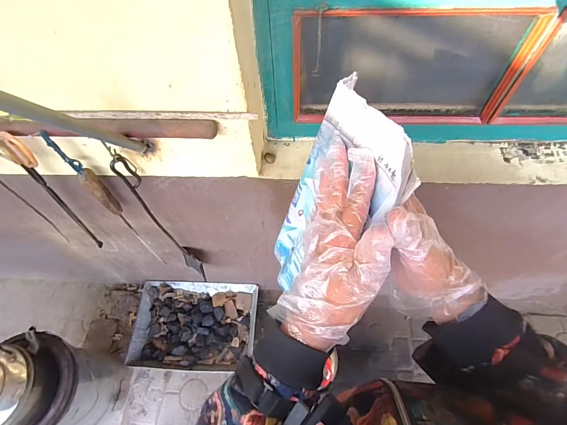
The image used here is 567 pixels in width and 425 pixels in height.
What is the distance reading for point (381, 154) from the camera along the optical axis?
301 mm

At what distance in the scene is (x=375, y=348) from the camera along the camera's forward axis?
1.135 m

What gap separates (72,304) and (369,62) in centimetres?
148.8

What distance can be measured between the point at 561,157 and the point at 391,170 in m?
0.657

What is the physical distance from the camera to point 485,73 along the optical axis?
2.045ft

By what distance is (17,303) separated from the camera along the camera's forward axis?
4.593 ft

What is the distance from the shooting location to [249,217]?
2.781 feet

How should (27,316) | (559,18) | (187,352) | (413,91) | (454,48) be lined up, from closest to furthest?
(559,18) → (454,48) → (413,91) → (187,352) → (27,316)

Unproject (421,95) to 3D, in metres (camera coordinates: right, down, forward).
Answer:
(0.289, -0.246, 0.679)

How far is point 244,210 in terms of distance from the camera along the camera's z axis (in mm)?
820

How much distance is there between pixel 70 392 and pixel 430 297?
3.274 feet

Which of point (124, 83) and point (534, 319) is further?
point (534, 319)

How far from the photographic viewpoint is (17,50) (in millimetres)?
469

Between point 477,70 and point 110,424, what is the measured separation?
1.497 meters

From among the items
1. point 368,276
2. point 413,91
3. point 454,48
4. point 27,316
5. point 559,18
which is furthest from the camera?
point 27,316

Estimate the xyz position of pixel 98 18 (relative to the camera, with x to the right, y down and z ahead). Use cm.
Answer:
(-24.6, -25.9, 43.2)

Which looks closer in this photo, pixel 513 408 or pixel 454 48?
pixel 513 408

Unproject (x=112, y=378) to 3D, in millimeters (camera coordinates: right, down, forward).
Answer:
(-574, 558, 1085)

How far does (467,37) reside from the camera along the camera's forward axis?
57.8 centimetres

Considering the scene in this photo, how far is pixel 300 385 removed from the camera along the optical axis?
295 mm

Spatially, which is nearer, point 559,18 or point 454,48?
point 559,18

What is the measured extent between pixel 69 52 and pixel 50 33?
0.105ft

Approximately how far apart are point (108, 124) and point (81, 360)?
2.527ft
